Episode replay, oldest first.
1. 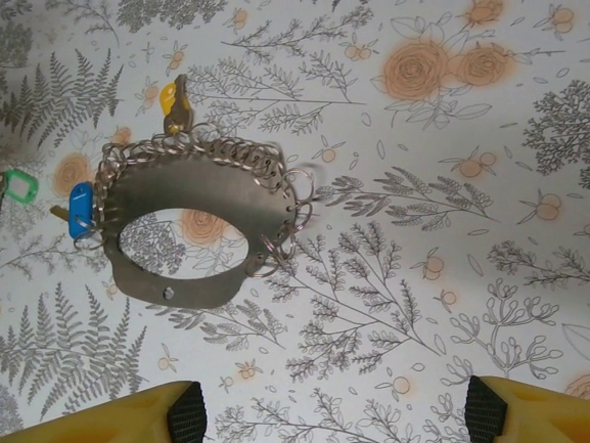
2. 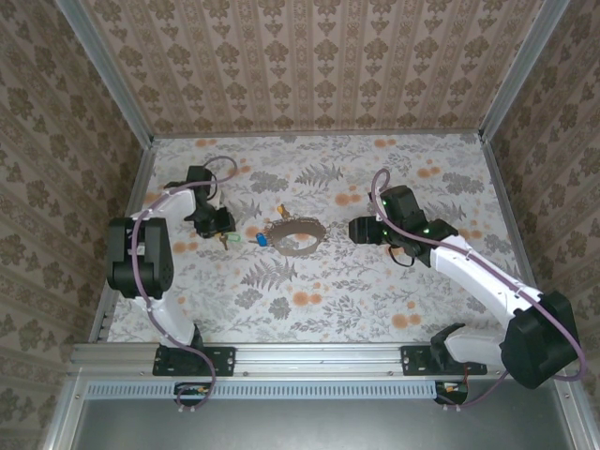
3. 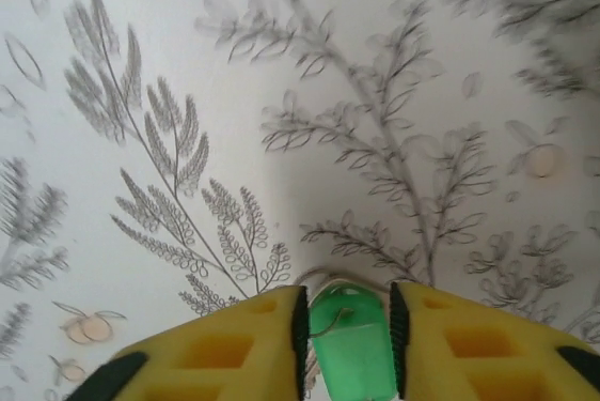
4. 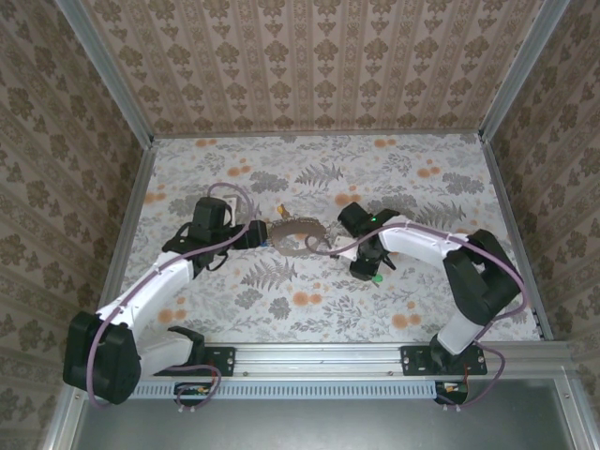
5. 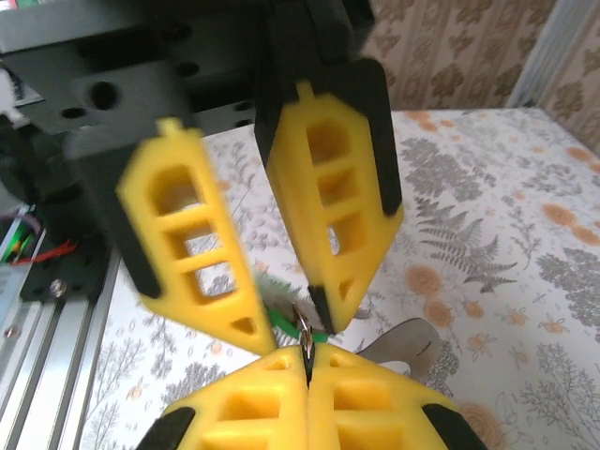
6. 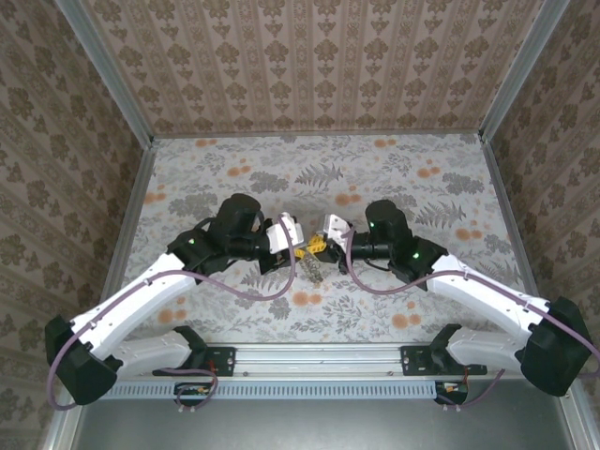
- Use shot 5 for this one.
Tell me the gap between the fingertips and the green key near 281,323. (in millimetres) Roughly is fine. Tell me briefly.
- approx 16 millimetres
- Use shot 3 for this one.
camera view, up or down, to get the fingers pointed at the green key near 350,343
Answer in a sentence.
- Move down in the image.
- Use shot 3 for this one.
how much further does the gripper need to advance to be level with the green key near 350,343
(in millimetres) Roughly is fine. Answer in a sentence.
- I'd say 13 millimetres.
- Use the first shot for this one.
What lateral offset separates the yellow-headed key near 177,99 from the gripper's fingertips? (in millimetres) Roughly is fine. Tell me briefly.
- Maybe 120 millimetres to the left.
